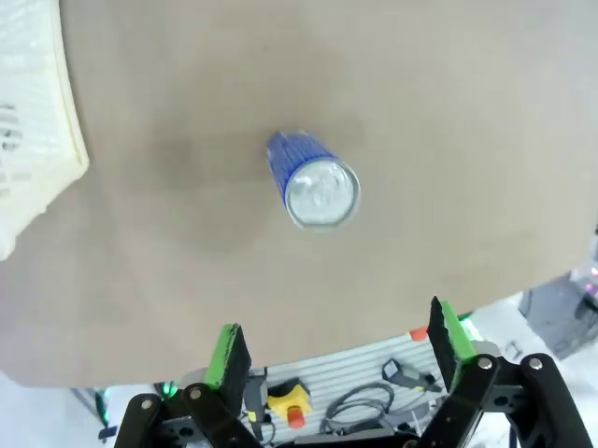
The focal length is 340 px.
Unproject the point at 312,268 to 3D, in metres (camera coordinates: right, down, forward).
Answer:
(0.010, 0.034, 0.413)

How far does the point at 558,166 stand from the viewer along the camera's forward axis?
1.362ft

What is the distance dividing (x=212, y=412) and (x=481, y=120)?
1.360ft

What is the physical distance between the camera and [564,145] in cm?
39.9

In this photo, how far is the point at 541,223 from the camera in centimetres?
46.2

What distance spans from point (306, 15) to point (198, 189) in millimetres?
207

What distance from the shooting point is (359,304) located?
45.8 centimetres

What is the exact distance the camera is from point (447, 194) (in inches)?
15.71

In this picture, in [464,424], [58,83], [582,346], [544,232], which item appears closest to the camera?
[464,424]

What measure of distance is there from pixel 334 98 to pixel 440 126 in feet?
0.431

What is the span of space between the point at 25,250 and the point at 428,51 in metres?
0.531

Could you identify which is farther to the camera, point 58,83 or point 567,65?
point 567,65

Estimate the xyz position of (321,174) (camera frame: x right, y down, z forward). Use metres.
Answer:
(0.011, -0.043, 0.218)

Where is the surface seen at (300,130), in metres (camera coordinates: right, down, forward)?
(-0.004, -0.111, 0.329)

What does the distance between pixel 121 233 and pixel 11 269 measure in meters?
0.191

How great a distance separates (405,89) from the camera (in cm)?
32.7

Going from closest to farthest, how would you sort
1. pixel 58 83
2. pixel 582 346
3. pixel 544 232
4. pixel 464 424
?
1. pixel 464 424
2. pixel 58 83
3. pixel 544 232
4. pixel 582 346

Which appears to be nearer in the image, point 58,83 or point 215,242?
point 58,83

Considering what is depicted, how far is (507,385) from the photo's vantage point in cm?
8.7

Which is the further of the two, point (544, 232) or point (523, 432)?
point (544, 232)

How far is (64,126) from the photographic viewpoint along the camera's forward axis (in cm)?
25.8

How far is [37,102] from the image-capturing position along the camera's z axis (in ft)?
0.817

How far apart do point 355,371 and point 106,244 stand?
612 mm
